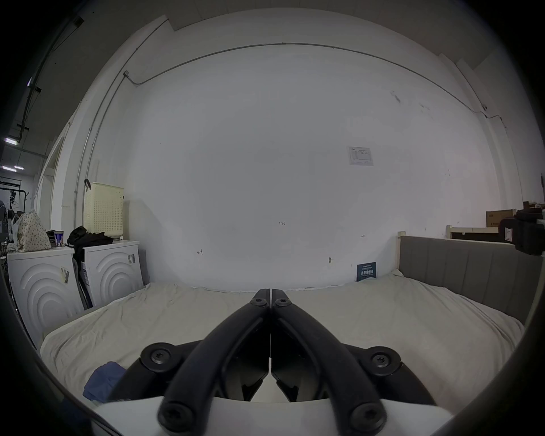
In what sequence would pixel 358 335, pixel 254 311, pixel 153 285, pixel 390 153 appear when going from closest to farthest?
pixel 254 311
pixel 358 335
pixel 153 285
pixel 390 153

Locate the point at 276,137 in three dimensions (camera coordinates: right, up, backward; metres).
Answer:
(0.028, 0.628, -1.151)

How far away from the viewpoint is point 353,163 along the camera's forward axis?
1.122m

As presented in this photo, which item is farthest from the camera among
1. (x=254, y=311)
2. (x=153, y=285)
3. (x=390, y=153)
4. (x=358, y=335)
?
(x=390, y=153)

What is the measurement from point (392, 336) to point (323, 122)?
145.0cm

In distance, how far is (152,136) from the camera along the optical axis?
1222 millimetres

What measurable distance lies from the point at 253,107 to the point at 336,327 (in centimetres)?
159.7

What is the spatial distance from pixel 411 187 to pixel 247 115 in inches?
62.04

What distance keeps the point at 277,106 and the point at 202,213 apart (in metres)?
1.080

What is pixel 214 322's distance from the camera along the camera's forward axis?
61.7 cm

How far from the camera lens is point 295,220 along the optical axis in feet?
3.705

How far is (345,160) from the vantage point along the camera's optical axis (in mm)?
1126

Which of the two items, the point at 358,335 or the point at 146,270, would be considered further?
the point at 146,270

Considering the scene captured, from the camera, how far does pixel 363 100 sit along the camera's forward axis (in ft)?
3.700

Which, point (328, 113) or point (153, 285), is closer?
point (153, 285)

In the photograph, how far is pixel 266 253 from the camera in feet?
3.702

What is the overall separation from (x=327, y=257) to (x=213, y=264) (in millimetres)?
855

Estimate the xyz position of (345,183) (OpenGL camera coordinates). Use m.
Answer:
(0.548, 0.264, -1.121)

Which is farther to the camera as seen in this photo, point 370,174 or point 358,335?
point 370,174

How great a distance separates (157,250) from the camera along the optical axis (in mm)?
1183

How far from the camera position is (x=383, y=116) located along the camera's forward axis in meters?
1.115

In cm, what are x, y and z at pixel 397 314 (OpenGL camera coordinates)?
(56.4, -43.2, -49.9)

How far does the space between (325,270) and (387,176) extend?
3.065 ft
